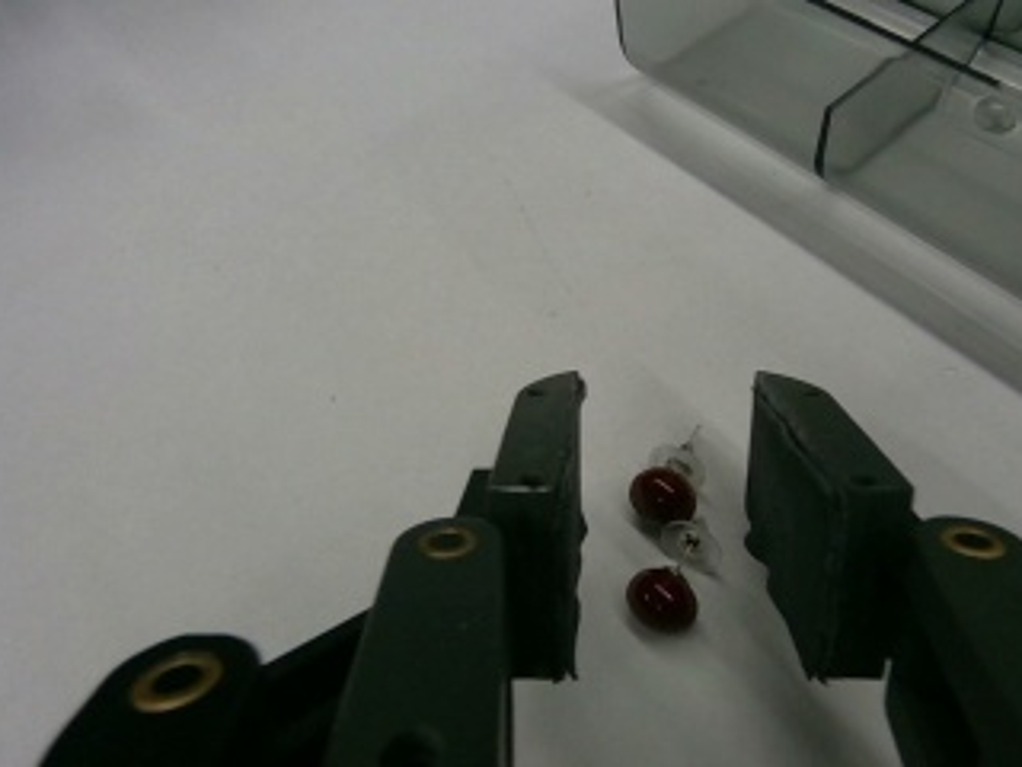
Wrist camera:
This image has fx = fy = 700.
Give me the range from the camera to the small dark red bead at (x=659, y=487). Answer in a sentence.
The estimated depth of the small dark red bead at (x=659, y=487) from the camera is 4.5 in.

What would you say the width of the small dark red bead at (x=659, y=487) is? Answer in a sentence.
The small dark red bead at (x=659, y=487) measures 0.4 in across.

